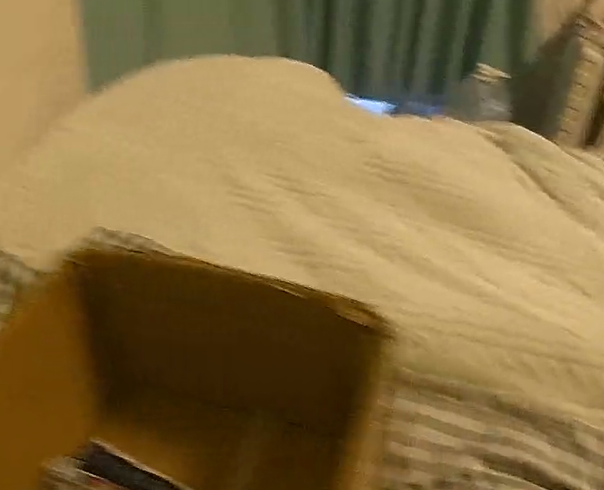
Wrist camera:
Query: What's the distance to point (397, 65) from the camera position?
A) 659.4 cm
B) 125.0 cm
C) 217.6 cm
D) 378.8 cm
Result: C
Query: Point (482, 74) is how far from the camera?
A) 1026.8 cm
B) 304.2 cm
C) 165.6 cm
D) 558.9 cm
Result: C
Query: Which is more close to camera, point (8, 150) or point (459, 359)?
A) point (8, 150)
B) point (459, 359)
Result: B
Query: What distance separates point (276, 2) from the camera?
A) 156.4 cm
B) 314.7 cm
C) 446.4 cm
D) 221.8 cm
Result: A
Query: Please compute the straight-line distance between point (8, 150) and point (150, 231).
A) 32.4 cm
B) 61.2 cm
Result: A
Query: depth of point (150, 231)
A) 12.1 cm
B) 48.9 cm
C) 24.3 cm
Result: B
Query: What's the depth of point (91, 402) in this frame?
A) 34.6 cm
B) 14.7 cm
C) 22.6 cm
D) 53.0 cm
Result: A
